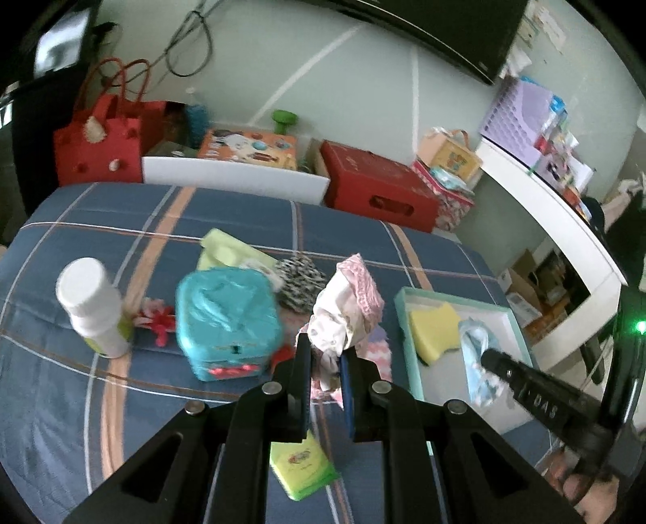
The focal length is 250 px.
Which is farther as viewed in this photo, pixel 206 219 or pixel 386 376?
pixel 206 219

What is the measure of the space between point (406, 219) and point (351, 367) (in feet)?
2.09

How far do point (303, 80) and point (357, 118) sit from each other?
0.21 m

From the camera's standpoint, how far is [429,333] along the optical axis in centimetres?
29.5

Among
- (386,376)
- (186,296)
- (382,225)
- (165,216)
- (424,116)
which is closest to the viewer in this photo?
(186,296)

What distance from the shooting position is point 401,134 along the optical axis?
0.72 metres

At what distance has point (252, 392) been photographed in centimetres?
7.7

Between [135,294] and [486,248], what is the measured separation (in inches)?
62.48

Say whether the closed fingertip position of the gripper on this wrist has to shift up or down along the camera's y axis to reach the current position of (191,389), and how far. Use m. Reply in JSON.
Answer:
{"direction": "down", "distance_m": 0.073}

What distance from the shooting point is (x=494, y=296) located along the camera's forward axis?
0.47 metres

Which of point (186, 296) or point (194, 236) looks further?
point (194, 236)

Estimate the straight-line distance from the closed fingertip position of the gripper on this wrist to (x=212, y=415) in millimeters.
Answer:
72

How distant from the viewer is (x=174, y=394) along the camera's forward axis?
18.6cm

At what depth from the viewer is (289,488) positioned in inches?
5.83

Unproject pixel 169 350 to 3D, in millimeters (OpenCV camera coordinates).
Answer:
(-156, 75, 213)

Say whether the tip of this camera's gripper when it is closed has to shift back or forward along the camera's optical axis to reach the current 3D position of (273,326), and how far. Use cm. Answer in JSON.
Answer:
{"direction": "forward", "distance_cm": 5.3}

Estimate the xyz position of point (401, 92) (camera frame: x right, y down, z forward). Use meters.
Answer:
(0.256, -0.589, 0.599)

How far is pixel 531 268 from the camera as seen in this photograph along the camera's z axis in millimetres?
1232

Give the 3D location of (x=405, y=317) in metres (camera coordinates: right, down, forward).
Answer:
(0.110, 0.053, 0.309)

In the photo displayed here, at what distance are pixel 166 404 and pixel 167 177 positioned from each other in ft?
1.43

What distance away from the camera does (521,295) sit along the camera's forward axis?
2.088 ft

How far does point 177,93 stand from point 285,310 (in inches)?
27.84

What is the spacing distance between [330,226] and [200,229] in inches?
8.89

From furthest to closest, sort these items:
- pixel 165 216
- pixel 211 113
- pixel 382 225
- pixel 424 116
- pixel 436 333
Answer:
pixel 424 116 > pixel 211 113 > pixel 382 225 > pixel 165 216 > pixel 436 333

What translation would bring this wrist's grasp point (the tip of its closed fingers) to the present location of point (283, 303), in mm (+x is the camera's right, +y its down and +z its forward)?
(-42, -6, 139)

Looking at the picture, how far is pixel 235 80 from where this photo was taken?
513mm

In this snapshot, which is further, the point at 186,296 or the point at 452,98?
the point at 452,98
